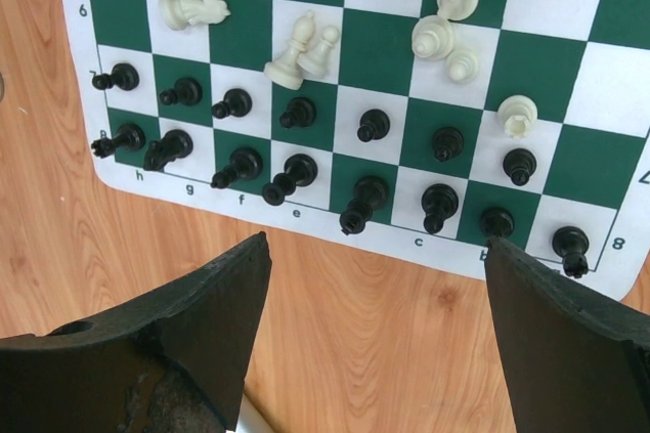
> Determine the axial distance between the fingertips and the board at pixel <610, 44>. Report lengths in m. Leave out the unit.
0.086
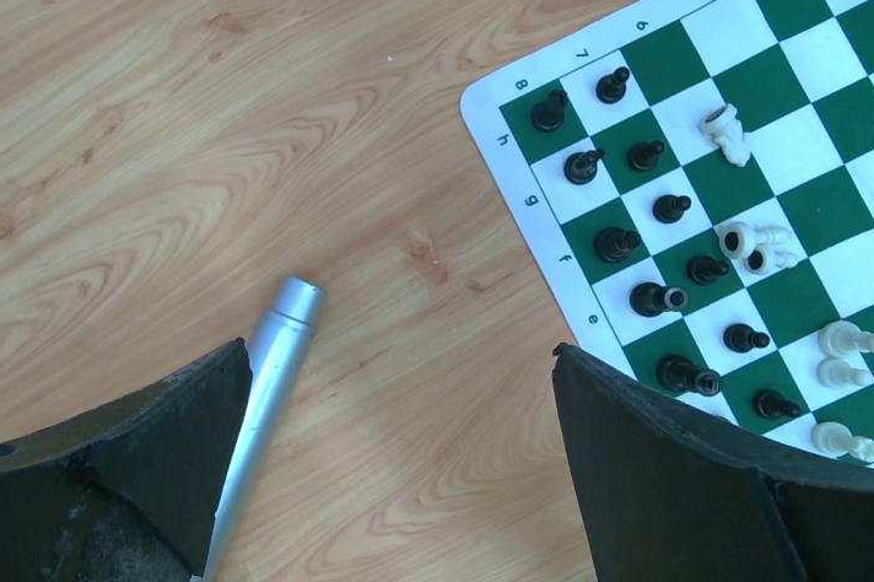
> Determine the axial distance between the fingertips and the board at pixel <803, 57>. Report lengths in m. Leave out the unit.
0.200
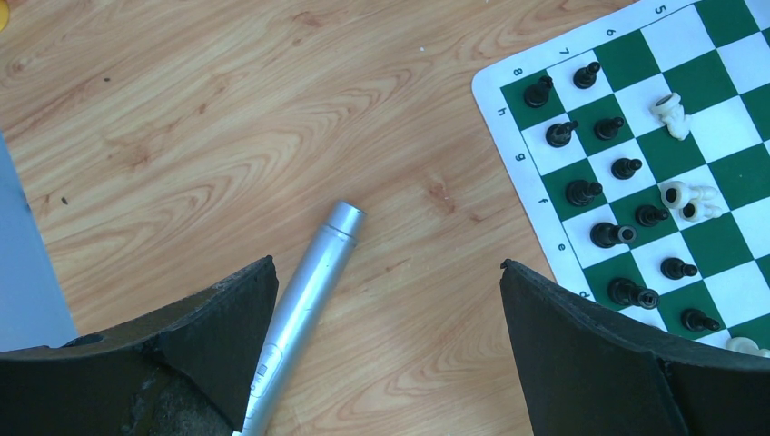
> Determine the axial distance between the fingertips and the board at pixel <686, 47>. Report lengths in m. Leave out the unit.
0.199
